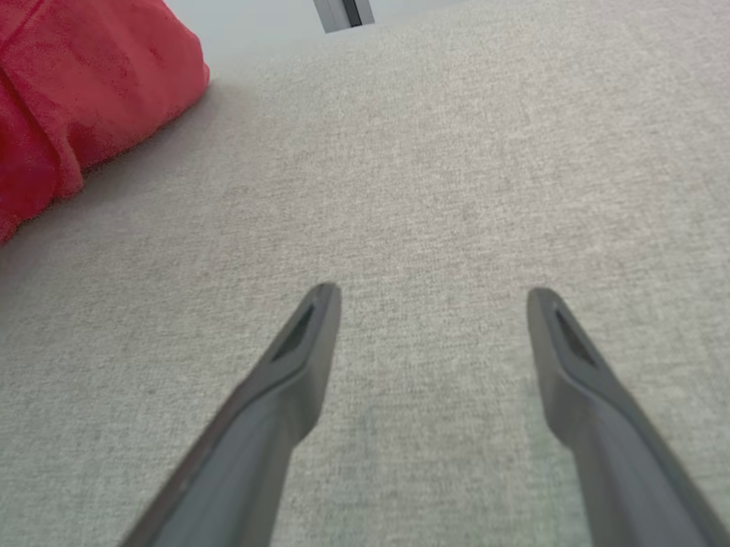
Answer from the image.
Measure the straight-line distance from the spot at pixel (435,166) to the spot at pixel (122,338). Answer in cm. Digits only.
13.2
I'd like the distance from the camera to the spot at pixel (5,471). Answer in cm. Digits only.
16.1
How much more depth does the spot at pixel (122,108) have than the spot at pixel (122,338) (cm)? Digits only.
7.6
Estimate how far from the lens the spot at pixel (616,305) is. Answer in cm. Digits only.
12.5
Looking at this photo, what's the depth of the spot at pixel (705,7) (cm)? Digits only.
22.3
